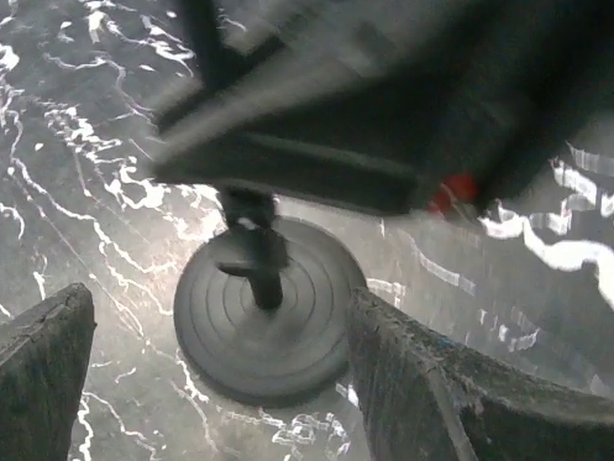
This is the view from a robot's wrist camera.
The estimated depth of pixel [462, 90] from the camera is 115 mm.
The estimated depth of pixel [43, 232] from the camera is 335 mm.
Comparing pixel [205, 157] and pixel [131, 156], the smaller distance from the camera belongs to pixel [205, 157].
Looking at pixel [502, 244] and pixel [508, 31], the one further back is pixel [502, 244].
Measured from the camera, pixel [447, 313] is 315 mm away.
The distance separating pixel [131, 156] and pixel [502, 244] is roughly 246 mm.
